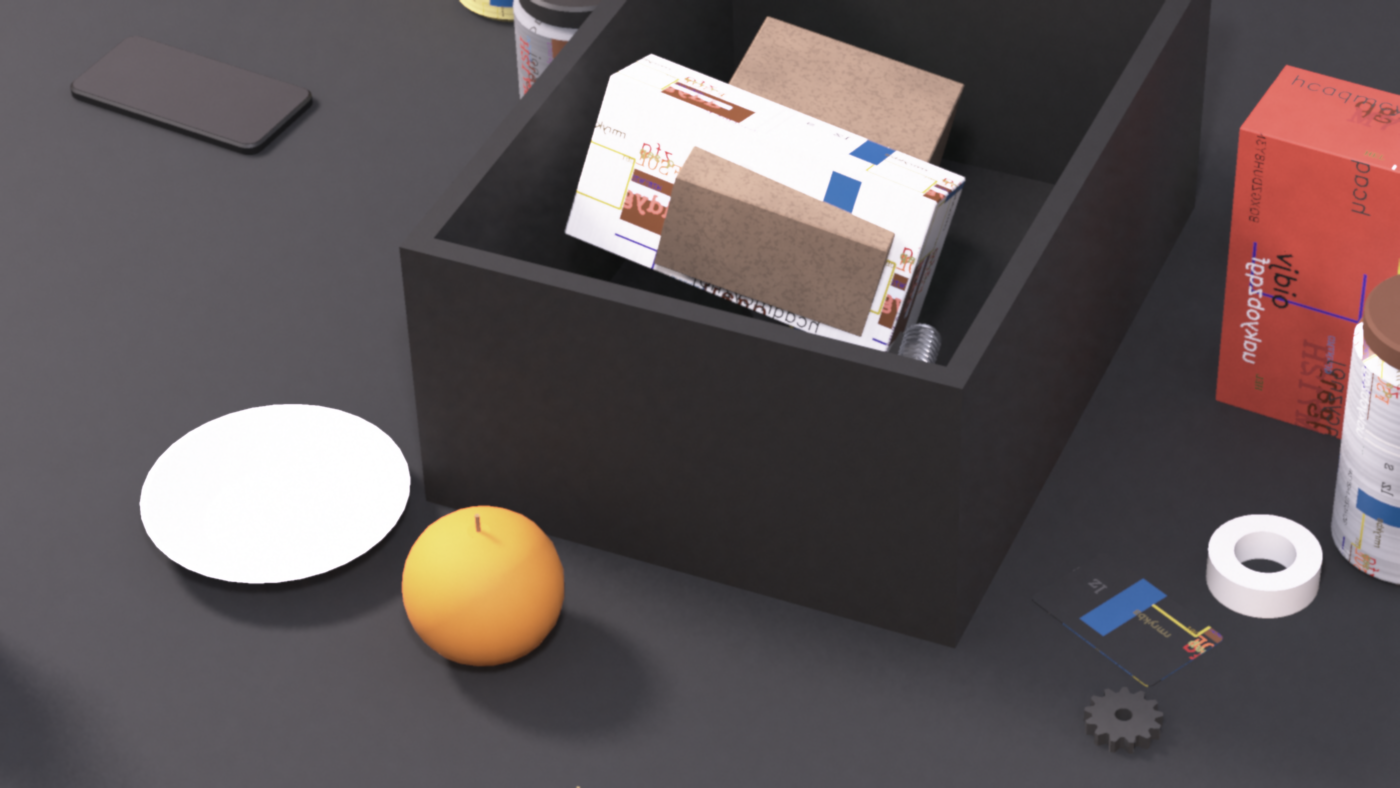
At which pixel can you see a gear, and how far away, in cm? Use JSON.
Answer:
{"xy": [1120, 731], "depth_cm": 166.2}

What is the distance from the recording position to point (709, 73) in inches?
79.71

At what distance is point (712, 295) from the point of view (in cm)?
194.3

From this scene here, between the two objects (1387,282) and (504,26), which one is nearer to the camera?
(1387,282)

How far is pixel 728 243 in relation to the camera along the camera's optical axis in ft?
5.748

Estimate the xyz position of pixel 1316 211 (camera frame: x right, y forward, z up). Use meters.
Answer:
(0.317, 1.754, 0.094)

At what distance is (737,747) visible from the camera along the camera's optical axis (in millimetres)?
1672

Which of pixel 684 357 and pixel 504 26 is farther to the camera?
pixel 504 26

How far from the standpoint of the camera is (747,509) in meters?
1.722

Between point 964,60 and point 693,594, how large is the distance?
0.408 metres

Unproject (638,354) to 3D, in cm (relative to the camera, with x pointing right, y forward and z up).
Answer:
(-3.0, 168.7, 2.0)

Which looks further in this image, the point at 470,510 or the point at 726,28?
the point at 726,28

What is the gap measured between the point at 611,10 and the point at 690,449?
288 mm

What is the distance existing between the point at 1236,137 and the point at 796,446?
0.496m

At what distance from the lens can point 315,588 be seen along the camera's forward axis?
5.803 ft

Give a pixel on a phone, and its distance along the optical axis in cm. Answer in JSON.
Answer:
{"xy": [192, 95], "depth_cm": 210.3}

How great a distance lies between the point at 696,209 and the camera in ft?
5.727

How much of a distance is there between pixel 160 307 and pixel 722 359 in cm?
43.2

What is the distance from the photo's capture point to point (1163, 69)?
183.9 centimetres
